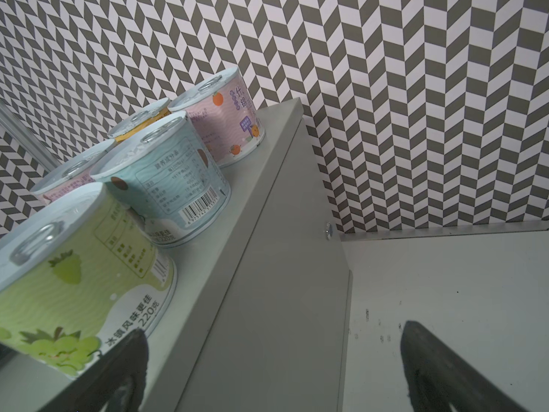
The green can on the left side of the tool? (Y/N)
Y

Tell me whether the green can is above or below the gripper axis in the wrist view, and how far. Measure in centimetres.
up: 1.5 centimetres

Distance the end effector must still advance to draw even with the green can? Measure in centimetres.
1.1 centimetres

